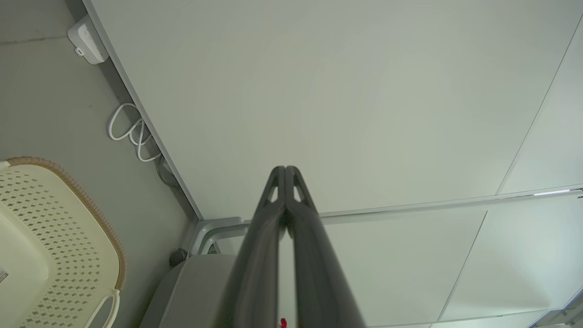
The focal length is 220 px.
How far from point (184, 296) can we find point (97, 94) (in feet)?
1.953

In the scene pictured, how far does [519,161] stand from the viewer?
739mm

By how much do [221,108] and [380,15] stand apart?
470 mm

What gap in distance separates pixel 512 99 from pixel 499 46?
0.182 metres

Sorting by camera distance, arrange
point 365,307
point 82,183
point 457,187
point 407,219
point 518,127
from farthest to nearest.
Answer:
point 365,307, point 407,219, point 457,187, point 518,127, point 82,183

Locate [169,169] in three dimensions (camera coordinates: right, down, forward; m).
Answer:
(-0.459, 0.045, 0.837)

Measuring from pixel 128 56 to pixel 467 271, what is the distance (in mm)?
1680

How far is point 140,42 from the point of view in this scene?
0.538 m

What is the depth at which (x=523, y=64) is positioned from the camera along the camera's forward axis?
22.24 inches

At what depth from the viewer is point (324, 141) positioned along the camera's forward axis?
2.311ft

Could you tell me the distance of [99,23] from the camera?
51.2 centimetres

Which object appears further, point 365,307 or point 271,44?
point 365,307

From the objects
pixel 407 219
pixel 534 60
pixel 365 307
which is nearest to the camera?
pixel 534 60

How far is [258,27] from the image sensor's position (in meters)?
0.524

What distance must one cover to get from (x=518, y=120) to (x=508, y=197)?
361 millimetres

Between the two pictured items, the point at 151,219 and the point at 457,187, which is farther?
the point at 457,187

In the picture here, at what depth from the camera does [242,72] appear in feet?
1.916

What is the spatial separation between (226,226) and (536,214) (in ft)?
4.265

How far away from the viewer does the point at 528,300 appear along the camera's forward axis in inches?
51.45

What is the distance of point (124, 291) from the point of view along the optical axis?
584 mm

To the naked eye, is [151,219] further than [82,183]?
Yes

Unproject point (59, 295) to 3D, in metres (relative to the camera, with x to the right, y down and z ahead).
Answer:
(-0.426, 0.256, 0.380)

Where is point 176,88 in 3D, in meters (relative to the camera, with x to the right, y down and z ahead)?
(-0.315, -0.190, 0.607)
